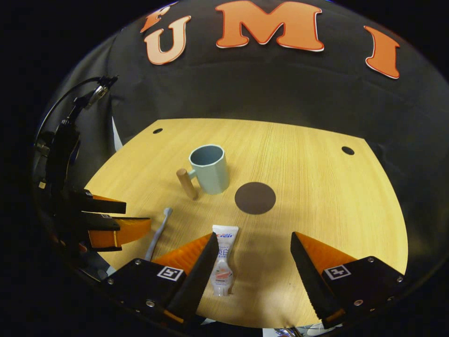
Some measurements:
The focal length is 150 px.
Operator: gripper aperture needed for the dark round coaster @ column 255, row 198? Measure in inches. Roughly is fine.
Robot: 3
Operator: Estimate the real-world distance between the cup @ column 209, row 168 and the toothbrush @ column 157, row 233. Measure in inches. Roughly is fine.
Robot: 7
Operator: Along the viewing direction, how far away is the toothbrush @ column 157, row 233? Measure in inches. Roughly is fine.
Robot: 10
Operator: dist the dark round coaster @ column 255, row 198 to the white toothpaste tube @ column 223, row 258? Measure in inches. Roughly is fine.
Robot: 6
